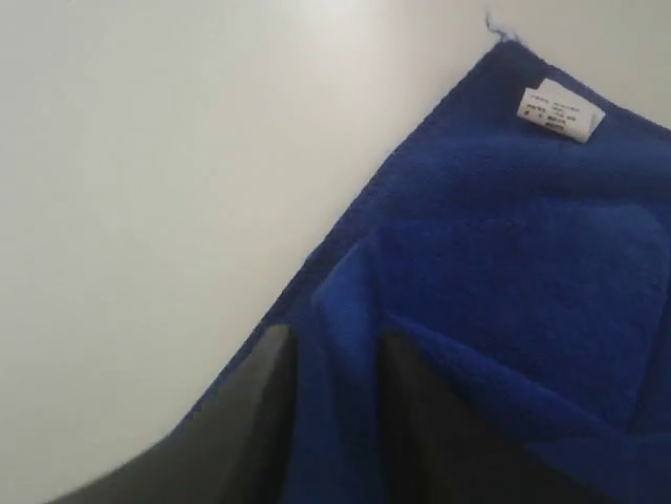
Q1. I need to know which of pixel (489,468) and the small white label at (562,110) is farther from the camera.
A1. I'd go with the small white label at (562,110).

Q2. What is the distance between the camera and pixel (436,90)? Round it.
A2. The depth is 20 cm.

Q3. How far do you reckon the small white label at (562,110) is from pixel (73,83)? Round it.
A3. Around 21 cm.

